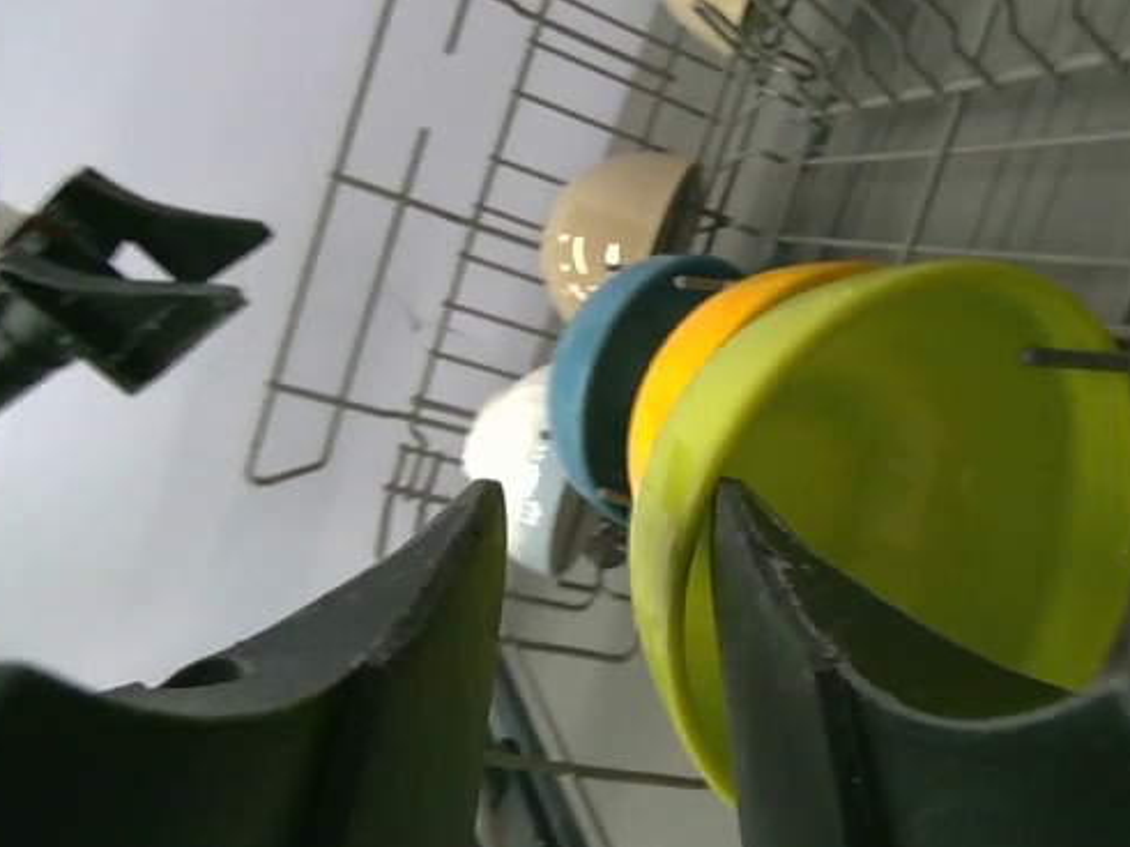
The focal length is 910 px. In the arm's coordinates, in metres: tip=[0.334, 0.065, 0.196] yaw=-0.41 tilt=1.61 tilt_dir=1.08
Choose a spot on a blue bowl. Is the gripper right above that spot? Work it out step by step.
Blue bowl: pixel (608, 348)
Spot straight below the gripper: (681, 520)
Offset right in the image: about -0.103 m
Offset up in the image: about 0.156 m
Image right, in the arm's axes = (cos(yaw), sin(yaw)) = (cos(-0.41), sin(-0.41)) = (0.917, -0.399)
Image up, in the arm's axes = (-sin(yaw), cos(yaw)) = (0.399, 0.917)
Move = offset right * image right + offset up * image up = -0.103 * (0.917, -0.399) + 0.156 * (0.399, 0.917) = (-0.032, 0.184) m
New position = tip + move = (0.334, 0.065) + (-0.032, 0.184) = (0.302, 0.249) m
Distance to move = sqrt((-0.032)^2 + 0.184^2) = 0.187 m
Lined up (within 0.02 m)? 0.187 >= 0.02, so no
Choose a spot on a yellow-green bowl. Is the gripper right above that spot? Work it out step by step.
Yellow-green bowl: pixel (976, 482)
Spot straight below the gripper: (681, 520)
Offset right in the image: about -0.002 m
Offset up in the image: about 0.042 m
Image right, in the arm's axes = (cos(yaw), sin(yaw)) = (cos(-0.41), sin(-0.41)) = (0.917, -0.399)
Image up, in the arm's axes = (-sin(yaw), cos(yaw)) = (0.399, 0.917)
Move = offset right * image right + offset up * image up = -0.002 * (0.917, -0.399) + 0.042 * (0.399, 0.917) = (0.015, 0.039) m
New position = tip + move = (0.334, 0.065) + (0.015, 0.039) = (0.349, 0.104) m
Distance to move = sqrt(0.015^2 + 0.039^2) = 0.042 m
Lined up (within 0.02 m)? 0.042 >= 0.02, so no
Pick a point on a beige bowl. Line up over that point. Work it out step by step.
Beige bowl: pixel (622, 215)
Spot straight below the gripper: (681, 520)
Offset right in the image: about -0.120 m
Offset up in the image: about 0.275 m
Image right, in the arm's axes = (cos(yaw), sin(yaw)) = (cos(-0.41), sin(-0.41)) = (0.917, -0.399)
Image up, in the arm's axes = (-sin(yaw), cos(yaw)) = (0.399, 0.917)
Move = offset right * image right + offset up * image up = -0.120 * (0.917, -0.399) + 0.275 * (0.399, 0.917) = (0.000, 0.300) m
New position = tip + move = (0.334, 0.065) + (0.000, 0.300) = (0.334, 0.365) m
Distance to move = sqrt(0.000^2 + 0.300^2) = 0.300 m
Lined up before the move (within 0.02 m)? 0.300 >= 0.02, so no
